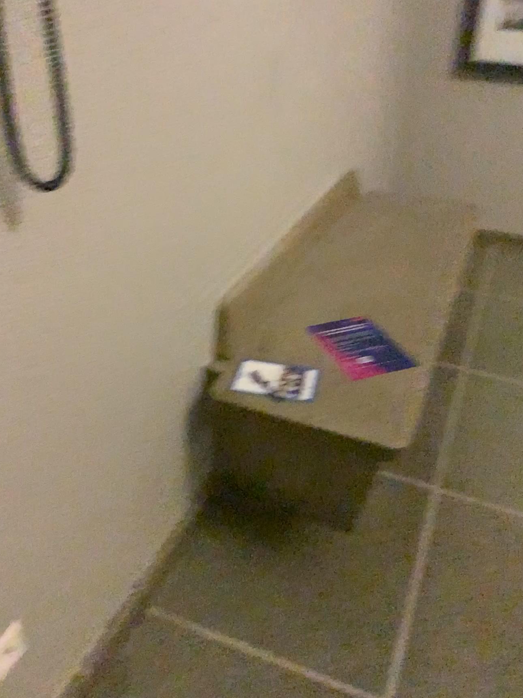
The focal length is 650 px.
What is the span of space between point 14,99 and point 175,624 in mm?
1212

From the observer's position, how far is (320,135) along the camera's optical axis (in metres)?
2.18

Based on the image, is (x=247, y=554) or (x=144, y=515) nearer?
(x=144, y=515)

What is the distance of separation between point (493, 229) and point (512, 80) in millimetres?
780

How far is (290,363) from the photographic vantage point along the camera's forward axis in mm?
1675

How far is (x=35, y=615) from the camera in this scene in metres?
1.19

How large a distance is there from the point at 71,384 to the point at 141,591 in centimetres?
69

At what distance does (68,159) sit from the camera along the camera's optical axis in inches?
37.1

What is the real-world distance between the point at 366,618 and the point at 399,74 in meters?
2.66

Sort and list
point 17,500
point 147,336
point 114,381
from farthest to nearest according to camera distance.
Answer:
point 147,336 > point 114,381 > point 17,500

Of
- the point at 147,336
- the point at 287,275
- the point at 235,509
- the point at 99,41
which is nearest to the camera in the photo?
the point at 99,41

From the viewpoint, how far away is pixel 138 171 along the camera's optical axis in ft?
3.82

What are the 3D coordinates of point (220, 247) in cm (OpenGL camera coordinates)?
(-10, 25, -159)

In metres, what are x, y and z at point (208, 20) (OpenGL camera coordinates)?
(-0.11, 0.66, -1.27)

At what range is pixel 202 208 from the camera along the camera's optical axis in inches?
56.9

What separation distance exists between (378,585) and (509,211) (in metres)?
2.49

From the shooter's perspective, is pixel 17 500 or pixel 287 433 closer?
pixel 17 500

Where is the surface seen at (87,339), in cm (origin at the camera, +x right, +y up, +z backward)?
(-31, 2, -114)

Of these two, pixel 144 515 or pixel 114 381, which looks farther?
pixel 144 515

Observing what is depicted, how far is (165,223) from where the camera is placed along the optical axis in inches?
51.4

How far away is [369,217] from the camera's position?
8.49 ft

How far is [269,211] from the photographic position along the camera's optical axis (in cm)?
187

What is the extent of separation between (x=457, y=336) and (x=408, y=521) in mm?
1080
